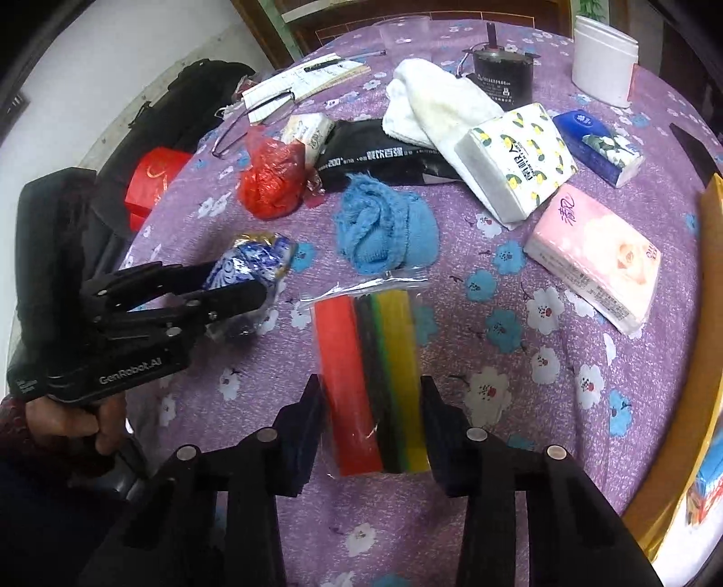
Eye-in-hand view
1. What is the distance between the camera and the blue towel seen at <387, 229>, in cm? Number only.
13.0
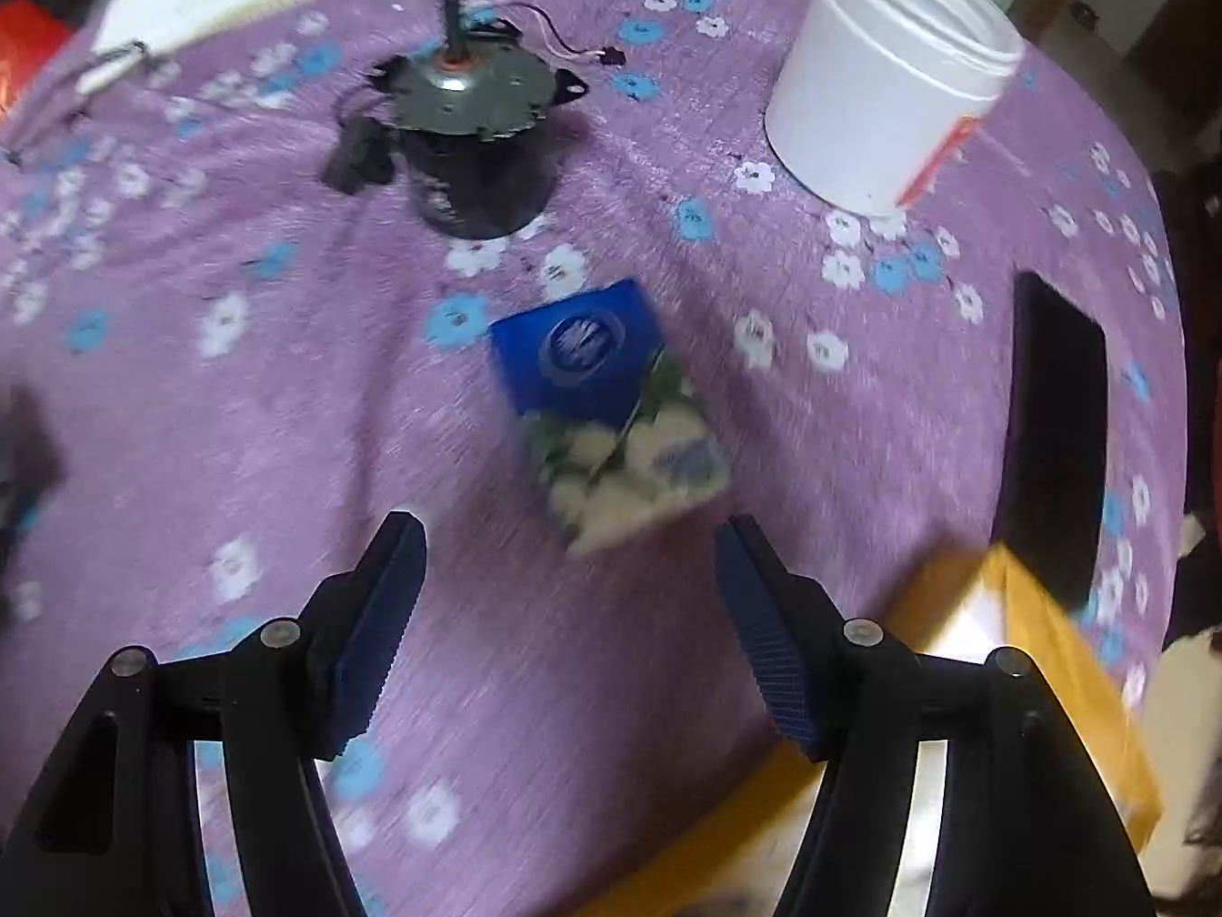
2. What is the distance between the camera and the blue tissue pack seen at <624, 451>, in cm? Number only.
15.8
